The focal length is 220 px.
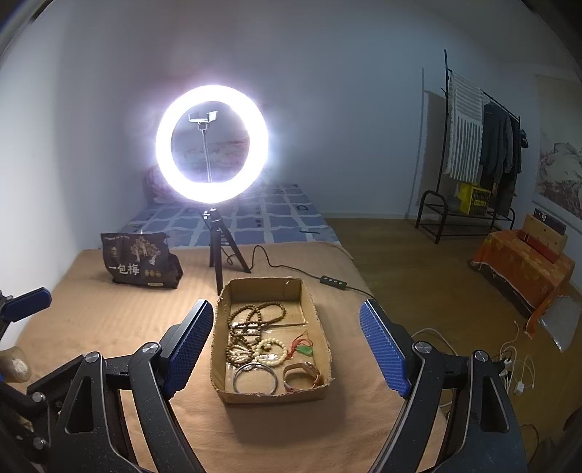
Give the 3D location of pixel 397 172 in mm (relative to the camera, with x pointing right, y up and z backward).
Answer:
(1013, 632, -1791)

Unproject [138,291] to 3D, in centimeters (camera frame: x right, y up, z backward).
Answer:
(-38.7, -13.1, -48.5)

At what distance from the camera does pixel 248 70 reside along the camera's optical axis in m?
1.299

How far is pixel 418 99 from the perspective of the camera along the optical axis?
147.2cm

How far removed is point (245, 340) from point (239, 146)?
1.062 metres

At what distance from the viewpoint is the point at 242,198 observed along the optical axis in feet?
4.139

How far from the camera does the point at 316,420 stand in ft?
0.822

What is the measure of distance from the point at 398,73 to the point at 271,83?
1125mm

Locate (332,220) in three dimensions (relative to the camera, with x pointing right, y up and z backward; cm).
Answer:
(39.0, 18.0, -187.6)

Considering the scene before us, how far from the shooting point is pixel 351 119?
155.9 centimetres

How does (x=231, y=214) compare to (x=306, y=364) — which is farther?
(x=231, y=214)

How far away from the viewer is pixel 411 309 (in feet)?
2.969

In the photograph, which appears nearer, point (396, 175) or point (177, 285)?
point (177, 285)

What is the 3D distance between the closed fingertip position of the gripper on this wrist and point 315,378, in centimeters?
26.4

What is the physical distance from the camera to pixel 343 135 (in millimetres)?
1617

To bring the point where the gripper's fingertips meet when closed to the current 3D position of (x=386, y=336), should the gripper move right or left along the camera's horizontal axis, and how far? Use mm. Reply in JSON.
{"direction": "right", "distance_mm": 43}

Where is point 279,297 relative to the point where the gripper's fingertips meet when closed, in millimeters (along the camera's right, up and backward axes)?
(-17, -88, -358)

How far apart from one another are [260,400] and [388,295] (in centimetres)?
93.6

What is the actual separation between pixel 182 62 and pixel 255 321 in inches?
73.47

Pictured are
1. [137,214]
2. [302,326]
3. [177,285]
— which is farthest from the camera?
[137,214]

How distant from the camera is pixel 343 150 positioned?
65.89 inches

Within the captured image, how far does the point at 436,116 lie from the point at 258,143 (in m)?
2.138

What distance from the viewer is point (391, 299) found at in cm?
98.4

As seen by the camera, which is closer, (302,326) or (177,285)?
(302,326)

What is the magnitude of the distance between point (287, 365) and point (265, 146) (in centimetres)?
40.5

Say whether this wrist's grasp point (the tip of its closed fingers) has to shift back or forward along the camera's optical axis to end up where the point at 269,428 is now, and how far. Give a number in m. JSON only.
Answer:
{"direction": "forward", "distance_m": 0.108}

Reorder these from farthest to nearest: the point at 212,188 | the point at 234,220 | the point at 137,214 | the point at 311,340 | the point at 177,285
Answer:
the point at 137,214 > the point at 234,220 > the point at 177,285 > the point at 212,188 > the point at 311,340
